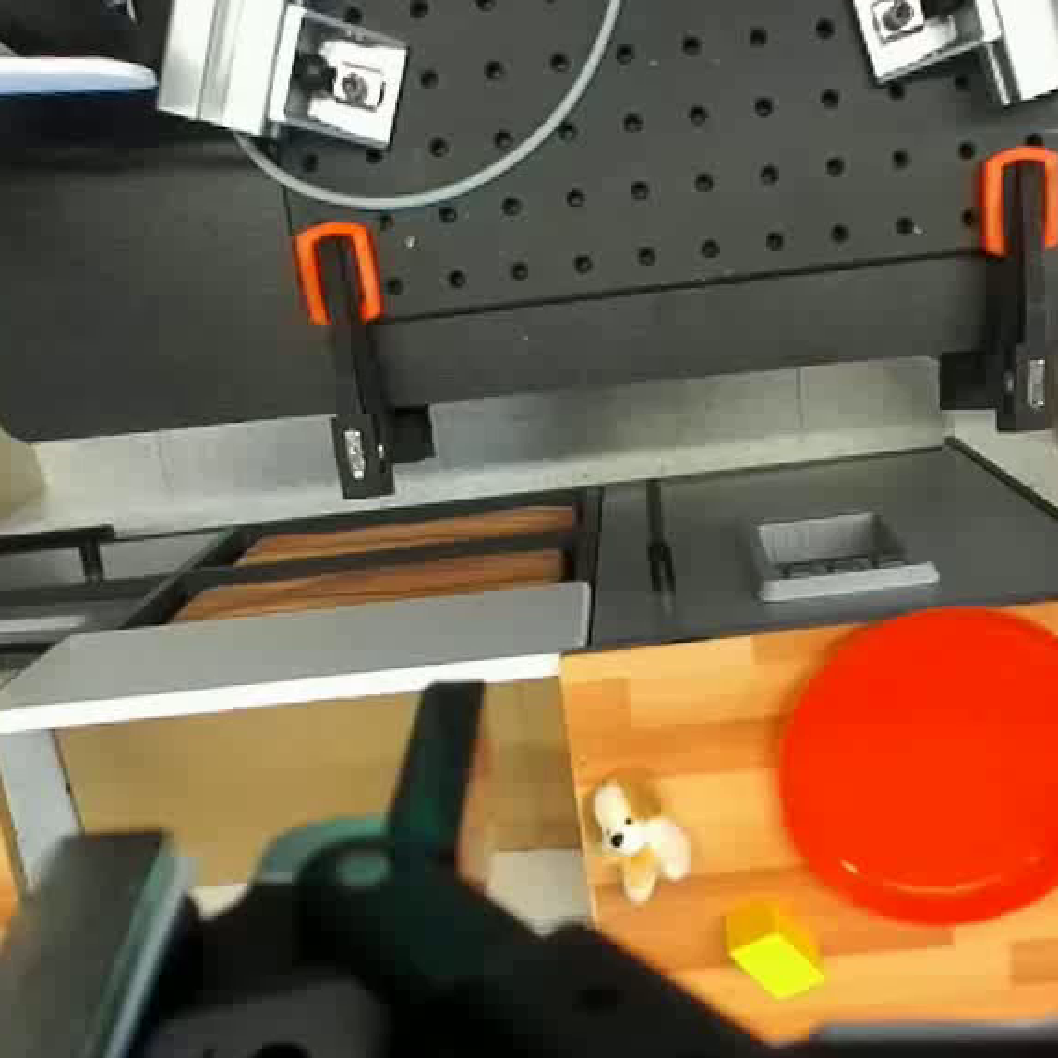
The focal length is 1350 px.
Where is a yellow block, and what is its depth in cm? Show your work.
Location: (774, 948)
Endpoints: (731, 911), (815, 985)
Apparent span = √((815 - 731)² + (985 - 911)²) = 112 px
True span ≈ 5.9 cm
Depth = focal length × true span / apparent span = 1350 × 5.9 / 112 = 71.1 cm
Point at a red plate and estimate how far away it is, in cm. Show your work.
Location: (955, 735)
Endpoints: (951, 610), (951, 922)
Apparent span = 922 - 610 = 312 px
True span ≈ 17.5 cm
Depth = focal length × true span / apparent span = 1350 × 17.5 / 312 = 75.7 cm
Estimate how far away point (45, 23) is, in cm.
44.7
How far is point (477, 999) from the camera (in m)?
0.09
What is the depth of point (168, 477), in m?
1.29
